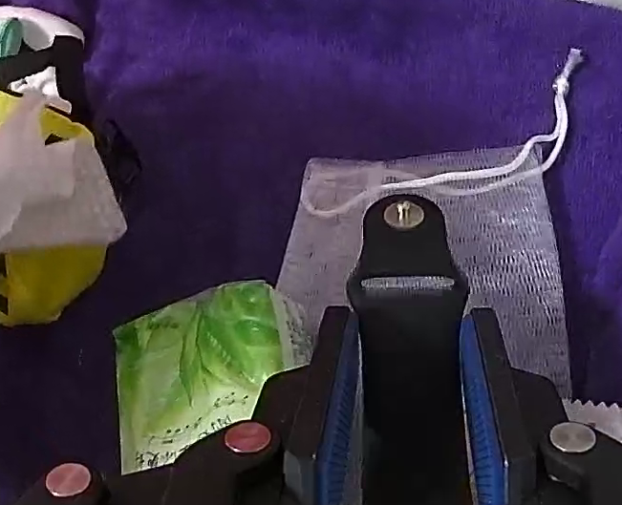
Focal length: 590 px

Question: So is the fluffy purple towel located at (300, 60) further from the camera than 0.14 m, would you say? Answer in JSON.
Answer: {"answer": true}

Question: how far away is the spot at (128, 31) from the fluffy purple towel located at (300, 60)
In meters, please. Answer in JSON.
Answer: {"answer_m": 0.092}

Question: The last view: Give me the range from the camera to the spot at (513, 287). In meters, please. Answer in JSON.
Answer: {"answer_m": 0.149}

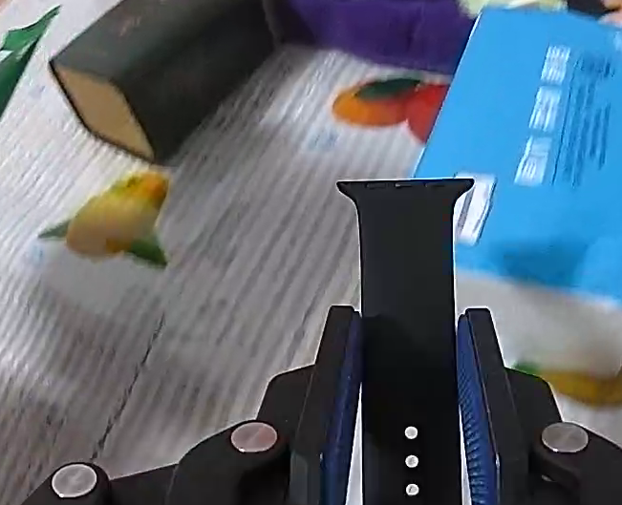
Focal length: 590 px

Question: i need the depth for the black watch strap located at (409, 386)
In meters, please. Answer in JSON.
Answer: {"answer_m": 0.119}

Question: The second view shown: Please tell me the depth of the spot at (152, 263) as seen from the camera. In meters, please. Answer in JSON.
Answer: {"answer_m": 0.281}

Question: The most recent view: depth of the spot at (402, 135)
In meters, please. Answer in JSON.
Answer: {"answer_m": 0.298}

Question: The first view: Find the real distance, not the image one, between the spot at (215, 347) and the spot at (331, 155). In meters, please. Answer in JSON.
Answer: {"answer_m": 0.080}

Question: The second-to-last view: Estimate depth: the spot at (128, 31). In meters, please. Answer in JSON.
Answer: {"answer_m": 0.246}

